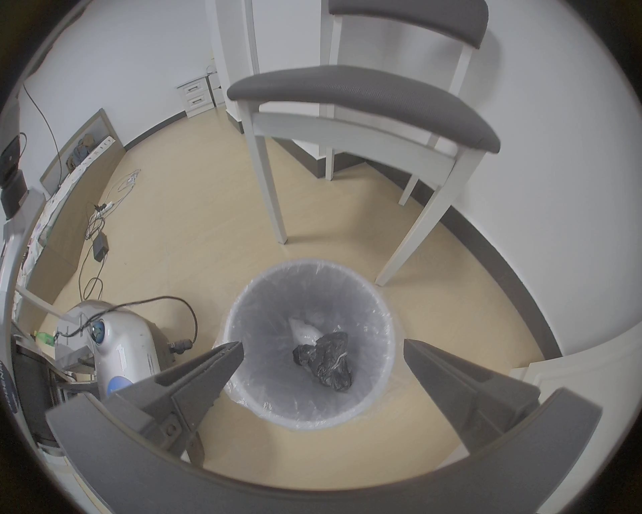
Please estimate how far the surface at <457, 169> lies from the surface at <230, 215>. around 27.5 in
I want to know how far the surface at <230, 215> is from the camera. around 24.5 in
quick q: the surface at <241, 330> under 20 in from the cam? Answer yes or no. yes
